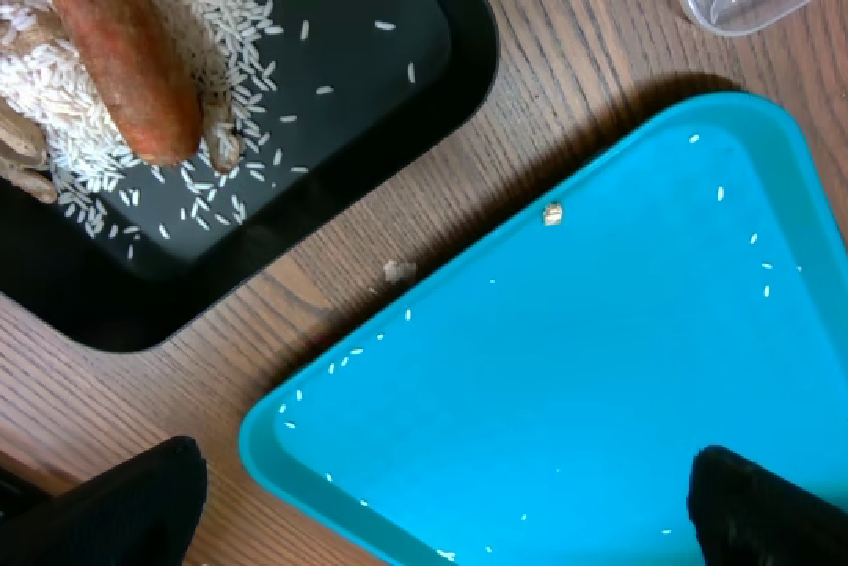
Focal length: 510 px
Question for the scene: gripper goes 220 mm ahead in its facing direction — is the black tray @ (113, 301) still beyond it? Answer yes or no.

no

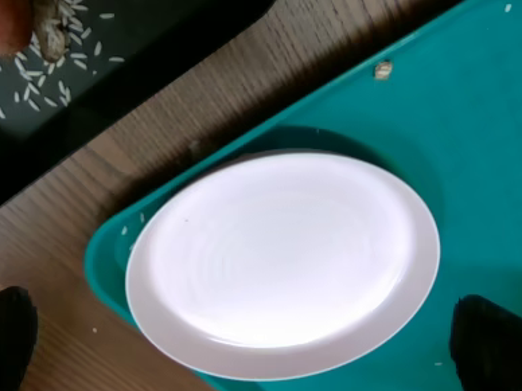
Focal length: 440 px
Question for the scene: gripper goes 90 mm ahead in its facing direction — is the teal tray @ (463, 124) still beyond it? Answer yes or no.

yes

